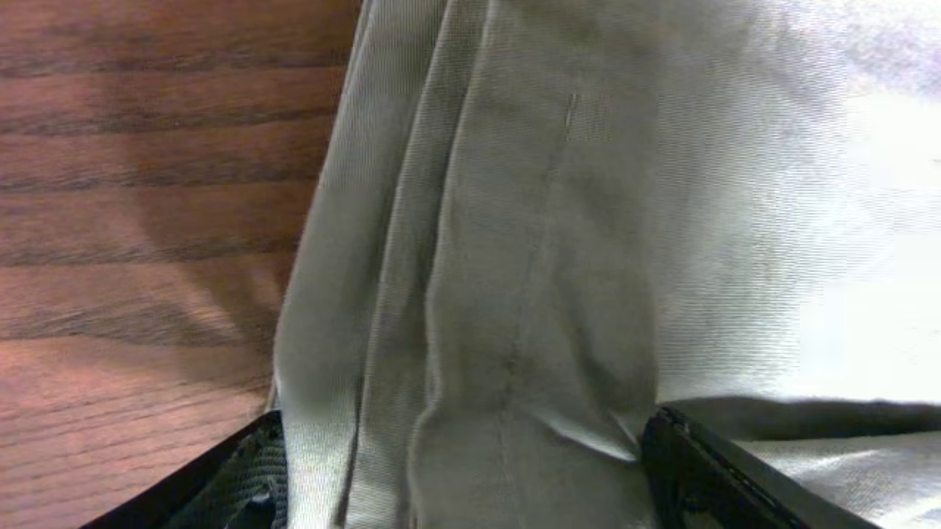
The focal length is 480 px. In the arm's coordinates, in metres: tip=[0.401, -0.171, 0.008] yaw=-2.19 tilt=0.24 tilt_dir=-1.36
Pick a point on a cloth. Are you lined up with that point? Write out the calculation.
Cloth: at (622, 232)
Going straight down, the gripper lands at: (467, 425)
Error right in the image ~ 0.032 m
Error up in the image ~ 0.038 m
Image right, in the arm's axes = (cos(yaw), sin(yaw)) = (cos(-2.19), sin(-2.19)) = (-0.580, -0.814)
Image up, in the arm's axes = (-sin(yaw), cos(yaw)) = (0.814, -0.580)
Move = error right * image right + error up * image up = 0.032 * (-0.580, -0.814) + 0.038 * (0.814, -0.580) = (0.012, -0.048) m
Target = tip + move = (0.401, -0.171) + (0.012, -0.048) = (0.413, -0.219) m
Length of the move = sqrt(0.012**2 + (-0.048)**2) = 0.049 m
Lined up (within 0.02 m)? 0.049 >= 0.02, so no
